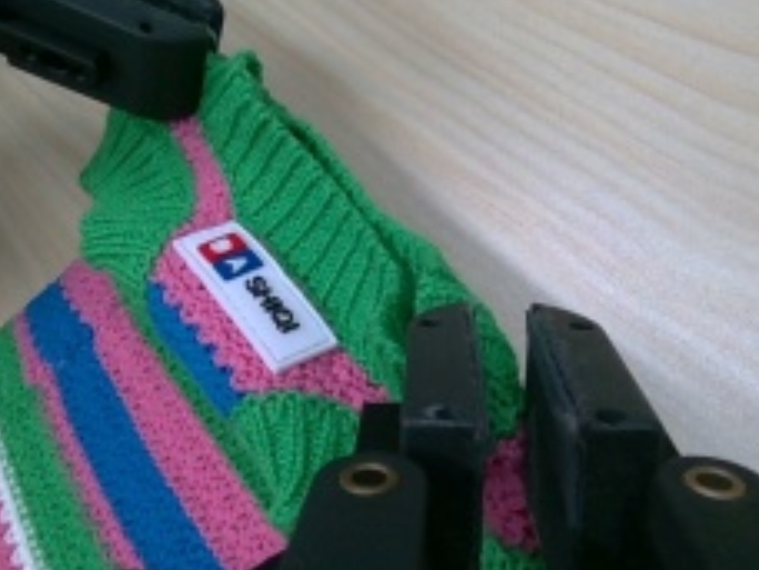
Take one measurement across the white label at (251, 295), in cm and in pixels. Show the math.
Actual size ≈ 1.2 cm
Endpoints: (229, 313), (282, 271)
Size in pixels = sqrt((282 - 229)^2 + (313 - 271)^2) = 68 px
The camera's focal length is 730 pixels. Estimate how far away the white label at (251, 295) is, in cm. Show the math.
Distance = focal length * actual size / size in pixels = 730 * 1.2 / 68 = 12.9 cm
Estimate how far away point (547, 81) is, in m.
0.19
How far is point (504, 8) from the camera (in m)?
0.21
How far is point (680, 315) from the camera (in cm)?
15.2
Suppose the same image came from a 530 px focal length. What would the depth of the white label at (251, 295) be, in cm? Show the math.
Distance = focal length * actual size / size in pixels = 530 * 1.2 / 68 = 9.4 cm
